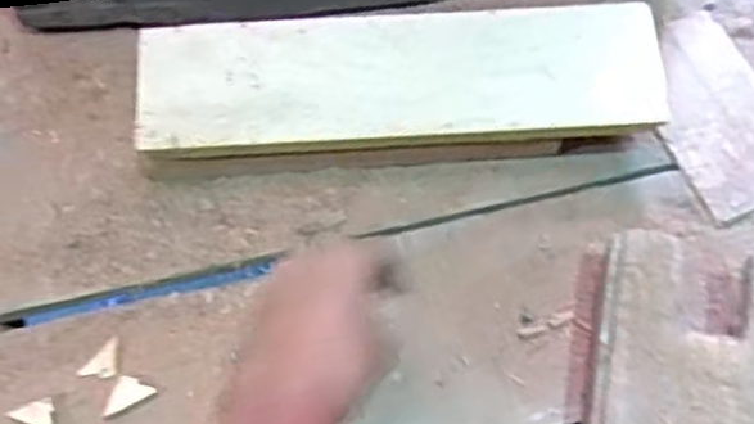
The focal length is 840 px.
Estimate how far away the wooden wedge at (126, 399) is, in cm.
59.1
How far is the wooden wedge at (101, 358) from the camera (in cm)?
59.9
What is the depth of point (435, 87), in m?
0.63
